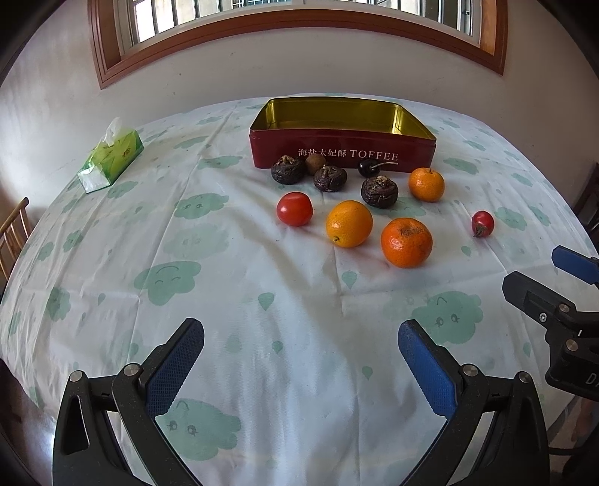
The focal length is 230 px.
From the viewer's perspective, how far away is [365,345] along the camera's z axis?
5.43 inches

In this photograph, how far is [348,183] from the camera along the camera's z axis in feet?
0.804

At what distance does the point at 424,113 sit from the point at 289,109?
0.373 meters

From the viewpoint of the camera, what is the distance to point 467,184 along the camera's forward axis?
25.2 centimetres

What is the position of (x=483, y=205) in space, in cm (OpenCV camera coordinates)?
(23.5, -6.2, 22.5)

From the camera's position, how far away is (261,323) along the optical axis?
0.150m

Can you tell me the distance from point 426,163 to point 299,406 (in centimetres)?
29.8

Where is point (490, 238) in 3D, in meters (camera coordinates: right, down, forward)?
(0.208, -0.017, 0.191)

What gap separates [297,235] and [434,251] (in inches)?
4.95

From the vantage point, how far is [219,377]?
0.417 feet

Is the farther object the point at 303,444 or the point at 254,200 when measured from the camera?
the point at 254,200

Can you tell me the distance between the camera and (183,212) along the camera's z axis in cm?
23.0

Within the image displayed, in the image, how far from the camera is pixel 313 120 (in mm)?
370

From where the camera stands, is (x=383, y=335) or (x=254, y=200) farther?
(x=254, y=200)

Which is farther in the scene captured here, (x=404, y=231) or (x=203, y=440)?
(x=404, y=231)

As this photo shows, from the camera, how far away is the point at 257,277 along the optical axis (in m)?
0.174

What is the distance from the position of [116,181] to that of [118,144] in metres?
0.081
